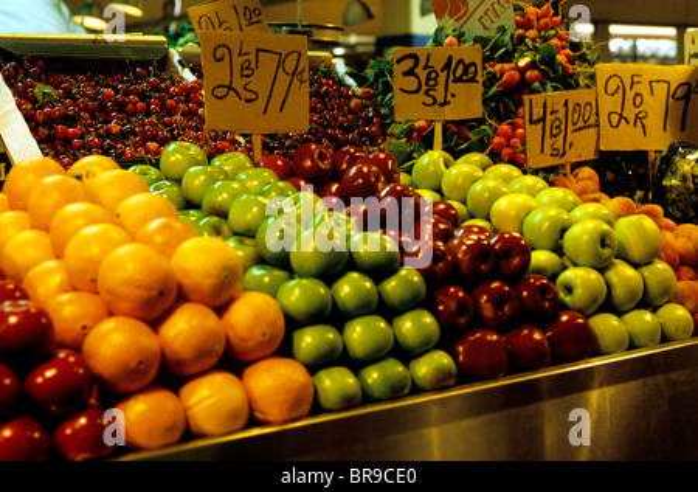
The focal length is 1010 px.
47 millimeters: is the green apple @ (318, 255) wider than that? Yes
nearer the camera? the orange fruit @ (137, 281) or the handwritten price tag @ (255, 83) The orange fruit
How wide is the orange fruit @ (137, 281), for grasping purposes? 84 millimeters
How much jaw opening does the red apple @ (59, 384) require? 67 millimeters
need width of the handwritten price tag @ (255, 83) 176 millimeters
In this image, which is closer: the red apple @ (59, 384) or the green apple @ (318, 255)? The red apple
